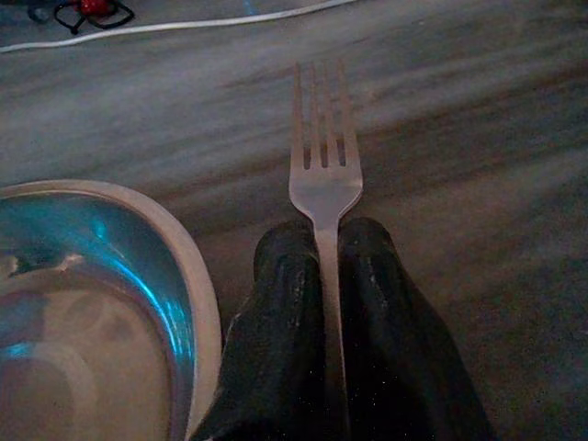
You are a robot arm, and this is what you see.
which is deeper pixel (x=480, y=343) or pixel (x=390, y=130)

Pixel (x=390, y=130)

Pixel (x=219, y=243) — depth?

0.120 m

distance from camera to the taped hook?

Taped hook not visible

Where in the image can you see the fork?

(x=322, y=156)

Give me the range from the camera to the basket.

No basket in this image

